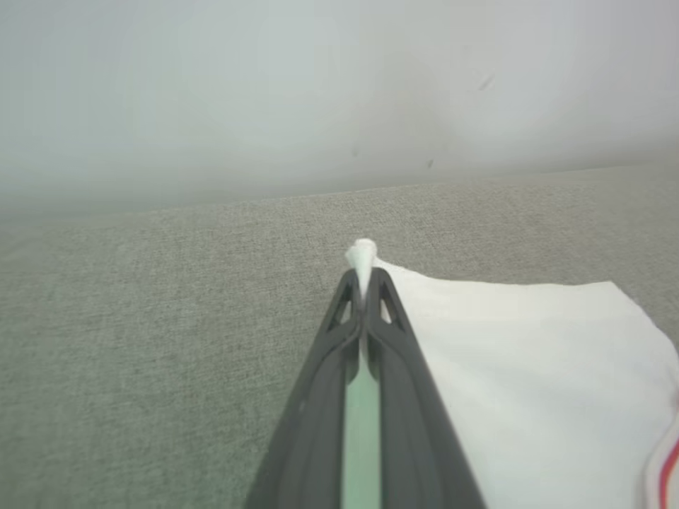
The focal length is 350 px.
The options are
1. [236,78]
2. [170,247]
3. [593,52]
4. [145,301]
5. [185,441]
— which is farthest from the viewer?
[593,52]

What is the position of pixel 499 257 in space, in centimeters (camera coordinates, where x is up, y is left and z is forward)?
(-0.2, -9.3, 19.1)

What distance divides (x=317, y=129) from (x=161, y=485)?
27.3 cm

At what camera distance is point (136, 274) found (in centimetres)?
15.7

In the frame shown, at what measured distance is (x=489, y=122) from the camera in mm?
342

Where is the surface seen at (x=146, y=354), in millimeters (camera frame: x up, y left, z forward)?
(-38, 73, 130)

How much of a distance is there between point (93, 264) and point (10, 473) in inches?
3.46

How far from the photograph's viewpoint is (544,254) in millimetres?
197

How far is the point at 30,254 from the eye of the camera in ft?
0.54

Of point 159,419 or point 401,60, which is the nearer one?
point 159,419

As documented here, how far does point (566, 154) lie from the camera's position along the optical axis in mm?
406

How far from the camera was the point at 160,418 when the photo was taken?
0.12 metres

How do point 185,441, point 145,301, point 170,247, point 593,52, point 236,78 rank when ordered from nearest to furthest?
1. point 185,441
2. point 145,301
3. point 170,247
4. point 236,78
5. point 593,52

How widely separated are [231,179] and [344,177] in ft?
0.35

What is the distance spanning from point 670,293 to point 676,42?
31.7cm

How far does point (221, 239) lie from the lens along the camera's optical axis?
0.18m

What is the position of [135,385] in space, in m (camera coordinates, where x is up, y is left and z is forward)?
(-0.047, 0.073, 0.122)

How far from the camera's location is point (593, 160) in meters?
0.43

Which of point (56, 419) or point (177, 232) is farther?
point (177, 232)

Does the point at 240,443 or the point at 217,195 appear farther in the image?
the point at 217,195

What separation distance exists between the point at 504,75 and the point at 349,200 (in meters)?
0.22

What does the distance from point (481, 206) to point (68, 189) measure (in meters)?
0.32

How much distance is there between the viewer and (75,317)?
0.455ft
